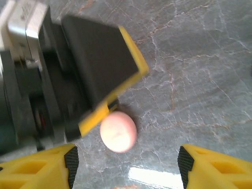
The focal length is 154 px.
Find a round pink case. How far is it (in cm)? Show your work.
Location: (118, 131)
Edges: (105, 117), (132, 146)
Apparent span = √((132 - 105)² + (146 - 117)²) = 40 px
True span ≈ 4.8 cm
Distance = focal length × true span / apparent span = 154 × 4.8 / 40 = 18.5 cm
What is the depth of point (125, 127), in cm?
17.9
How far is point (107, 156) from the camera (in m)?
0.218
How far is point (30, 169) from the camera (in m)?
0.071
